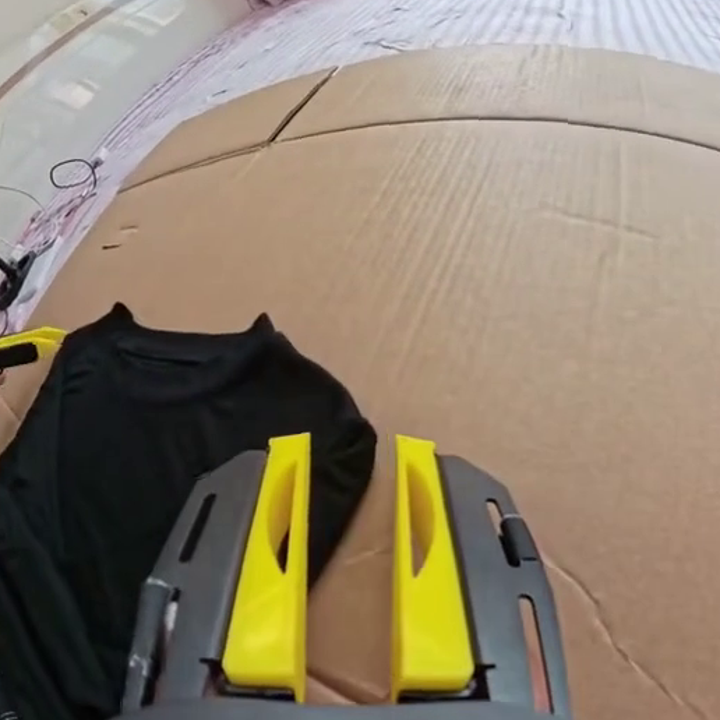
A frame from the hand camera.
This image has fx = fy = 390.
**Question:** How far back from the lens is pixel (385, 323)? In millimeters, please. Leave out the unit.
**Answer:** 302

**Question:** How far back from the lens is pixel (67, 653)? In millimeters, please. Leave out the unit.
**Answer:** 241

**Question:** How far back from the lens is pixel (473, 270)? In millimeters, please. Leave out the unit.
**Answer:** 300

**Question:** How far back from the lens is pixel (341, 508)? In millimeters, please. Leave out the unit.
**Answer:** 225

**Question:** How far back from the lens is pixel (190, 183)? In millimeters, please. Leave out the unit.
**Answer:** 640

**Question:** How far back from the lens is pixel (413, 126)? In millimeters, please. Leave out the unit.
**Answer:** 458

